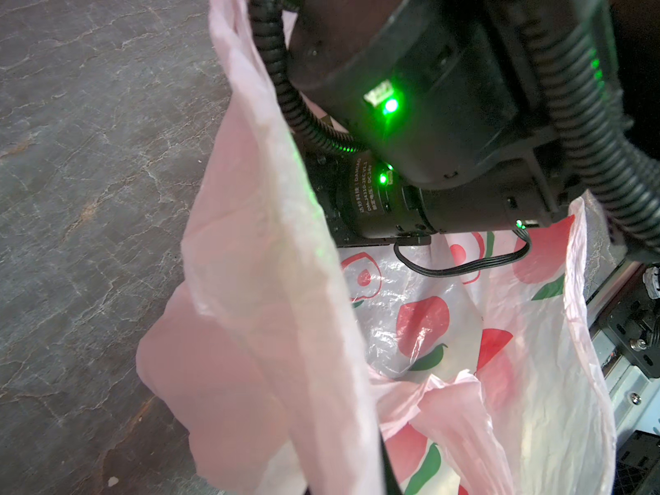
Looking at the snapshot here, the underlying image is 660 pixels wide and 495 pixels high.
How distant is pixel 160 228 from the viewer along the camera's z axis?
0.283m

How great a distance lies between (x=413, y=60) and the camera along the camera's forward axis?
6.2cm

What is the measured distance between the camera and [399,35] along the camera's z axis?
0.190ft

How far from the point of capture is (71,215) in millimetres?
282

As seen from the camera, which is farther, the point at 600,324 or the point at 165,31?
the point at 165,31

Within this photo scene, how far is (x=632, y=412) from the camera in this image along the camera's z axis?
0.812 feet

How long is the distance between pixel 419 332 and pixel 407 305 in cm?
2.6

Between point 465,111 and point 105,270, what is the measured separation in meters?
0.311

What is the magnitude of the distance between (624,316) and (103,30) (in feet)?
2.202

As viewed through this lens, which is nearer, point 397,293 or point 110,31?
point 397,293

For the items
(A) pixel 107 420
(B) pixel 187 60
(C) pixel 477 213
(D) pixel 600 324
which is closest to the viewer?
(C) pixel 477 213

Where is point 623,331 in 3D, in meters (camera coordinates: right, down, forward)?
(0.309, 0.082, 0.268)

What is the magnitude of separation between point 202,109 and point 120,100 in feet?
0.283

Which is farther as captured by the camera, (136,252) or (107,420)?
(136,252)

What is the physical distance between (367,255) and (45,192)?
1.028 feet

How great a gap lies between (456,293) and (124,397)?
299mm

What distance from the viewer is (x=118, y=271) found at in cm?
26.8

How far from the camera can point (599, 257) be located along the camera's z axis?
0.305 meters

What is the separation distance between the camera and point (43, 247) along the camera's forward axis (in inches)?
10.66

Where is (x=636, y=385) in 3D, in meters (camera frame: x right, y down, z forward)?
(0.309, 0.130, 0.256)

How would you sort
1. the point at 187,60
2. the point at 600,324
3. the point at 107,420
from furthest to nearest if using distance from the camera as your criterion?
the point at 187,60 > the point at 600,324 > the point at 107,420

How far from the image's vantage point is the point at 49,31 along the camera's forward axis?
35.2 cm

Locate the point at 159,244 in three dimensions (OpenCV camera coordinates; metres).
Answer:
(-0.160, -0.003, 0.278)
